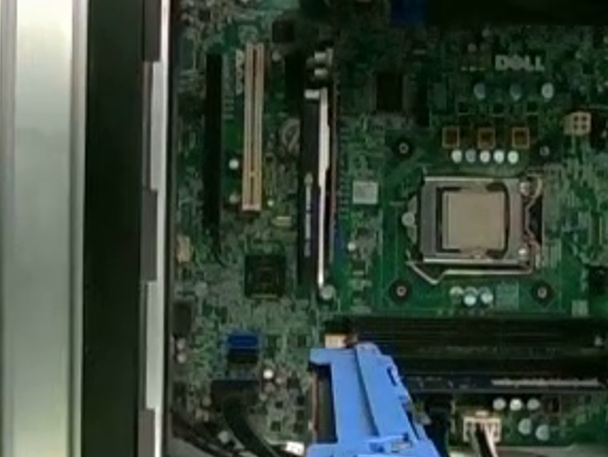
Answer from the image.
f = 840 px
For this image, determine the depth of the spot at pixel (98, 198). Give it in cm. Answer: 28.7cm
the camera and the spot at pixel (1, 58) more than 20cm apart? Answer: yes
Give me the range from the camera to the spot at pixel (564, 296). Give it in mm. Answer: 442mm
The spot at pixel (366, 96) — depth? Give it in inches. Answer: 17.4in
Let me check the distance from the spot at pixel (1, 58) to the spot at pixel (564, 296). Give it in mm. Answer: 329mm
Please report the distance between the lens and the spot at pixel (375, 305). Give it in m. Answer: 0.442m
